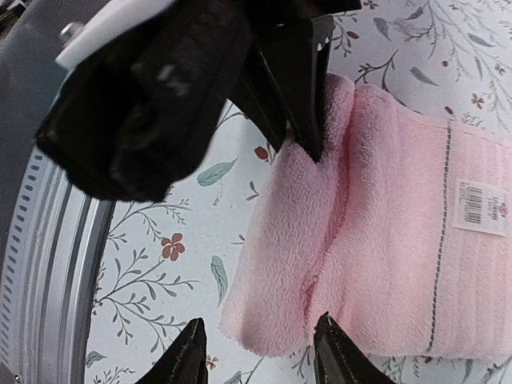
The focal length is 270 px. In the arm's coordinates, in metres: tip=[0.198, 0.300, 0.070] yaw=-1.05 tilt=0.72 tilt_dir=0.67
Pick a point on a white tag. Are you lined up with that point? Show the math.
White tag: at (481, 203)
Where the gripper would land if lowered straight down: (266, 319)
Gap right in the image ≈ 0.139 m
Gap up in the image ≈ 0.049 m
Image right, in the arm's axes = (cos(yaw), sin(yaw)) = (cos(-1.05), sin(-1.05)) = (0.498, -0.867)
Image up, in the arm's axes = (-sin(yaw), cos(yaw)) = (0.867, 0.498)
Move = gap right * image right + gap up * image up = 0.139 * (0.498, -0.867) + 0.049 * (0.867, 0.498) = (0.112, -0.096) m
Goal = tip + move = (0.198, 0.300) + (0.112, -0.096) = (0.310, 0.204) m
Distance to move = sqrt(0.112^2 + (-0.096)^2) = 0.148 m
Lined up (within 0.02 m)? 0.148 >= 0.02, so no
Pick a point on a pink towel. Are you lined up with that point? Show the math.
Pink towel: at (356, 238)
Where the gripper would land if lowered straight down: (266, 319)
Gap right in the image ≈ 0.046 m
Gap up in the image ≈ 0.037 m
Image right, in the arm's axes = (cos(yaw), sin(yaw)) = (cos(-1.05), sin(-1.05)) = (0.498, -0.867)
Image up, in the arm's axes = (-sin(yaw), cos(yaw)) = (0.867, 0.498)
Move = gap right * image right + gap up * image up = 0.046 * (0.498, -0.867) + 0.037 * (0.867, 0.498) = (0.055, -0.021) m
Goal = tip + move = (0.198, 0.300) + (0.055, -0.021) = (0.253, 0.279) m
Distance to move = sqrt(0.055^2 + (-0.021)^2) = 0.059 m
Lined up (within 0.02 m)? 0.059 >= 0.02, so no
